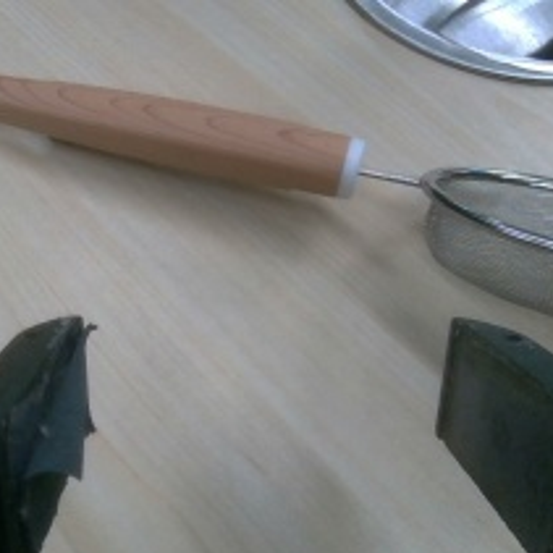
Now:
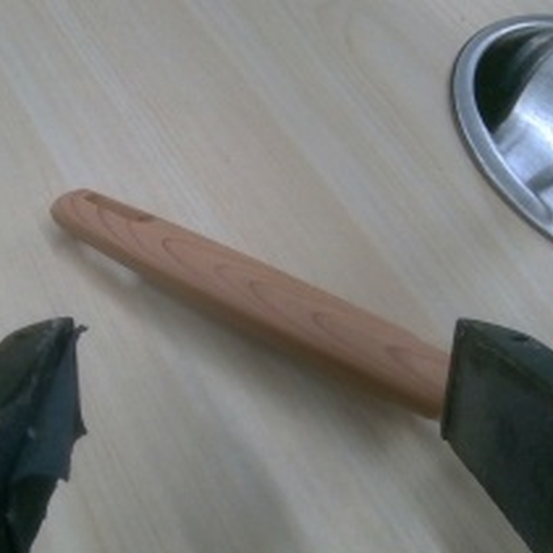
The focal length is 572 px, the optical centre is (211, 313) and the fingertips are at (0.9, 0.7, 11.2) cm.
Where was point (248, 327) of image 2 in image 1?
[151, 150]
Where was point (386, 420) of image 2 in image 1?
[301, 221]
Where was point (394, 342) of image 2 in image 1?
[284, 125]
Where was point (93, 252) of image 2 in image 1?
[1, 129]
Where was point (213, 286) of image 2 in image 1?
[111, 118]
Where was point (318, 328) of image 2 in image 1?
[212, 130]
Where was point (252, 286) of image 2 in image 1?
[146, 110]
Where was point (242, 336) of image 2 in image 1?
[149, 166]
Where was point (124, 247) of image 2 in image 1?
[27, 107]
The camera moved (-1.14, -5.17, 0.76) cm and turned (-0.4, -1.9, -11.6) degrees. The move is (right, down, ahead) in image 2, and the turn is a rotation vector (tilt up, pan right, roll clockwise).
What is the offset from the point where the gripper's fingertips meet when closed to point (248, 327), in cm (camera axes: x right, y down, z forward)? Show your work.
Same point in image 1: (151, 150)
Lens distortion: small
With the camera's turn undone = (151, 150) rotated by (0.4, 1.9, 11.6) degrees = (204, 139)
Shift in y = 139 - 327 = -188 px
Pixels from centre = 139 - 313 = -174 px
Depth = (focal length × move down - pixels from centre × move ahead) / shift = (572 × (-5.17) - (-174) × 0.76) / (-188) = (-2957.24 - (-132.24)) / (-188) = -2825 / (-188) = 15.0 cm
Right of the camera = (x - centre x) × depth / focal length = (248 - 211) × 15.0 / 572 = 1.0 cm
Down from the camera = (y - centre y) × depth / focal length = (327 - 313) × 15.0 / 572 = 0.4 cm
From the fingertips = (right, down, depth) - fingertips = (1.0, 0.4, 15.0) - (0.9, 0.7, 11.2) = (0.1, -0.3, 3.8) cm
Between the fingers? no
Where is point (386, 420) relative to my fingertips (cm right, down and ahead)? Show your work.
Same point in image 1: (301, 221)
Lens distortion: small
With the camera's turn undone = (301, 221) rotated by (0.4, 1.9, 11.6) degrees = (338, 238)
Shift in y = 238 - 420 = -182 px
Pixels from centre = 238 - 313 = -75 px
Depth = (focal length × move down - pixels from centre × move ahead) / shift = (572 × (-5.17) - (-75) × 0.76) / (-182) = (-2957.24 - (-57)) / (-182) = -2900.24 / (-182) = 15.9 cm
Right of the camera = (x - centre x) × depth / focal length = (386 - 211) × 15.9 / 572 = 4.9 cm
Down from the camera = (y - centre y) × depth / focal length = (420 - 313) × 15.9 / 572 = 3.0 cm
From the fingertips = (right, down, depth) - fingertips = (4.9, 3.0, 15.9) - (0.9, 0.7, 11.2) = (4.0, 2.3, 4.7) cm
Between the fingers? no
